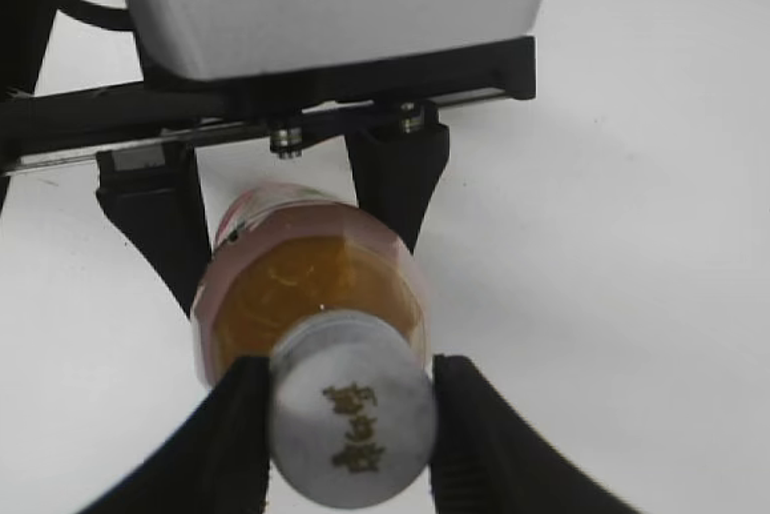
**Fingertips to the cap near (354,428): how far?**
0.017 m

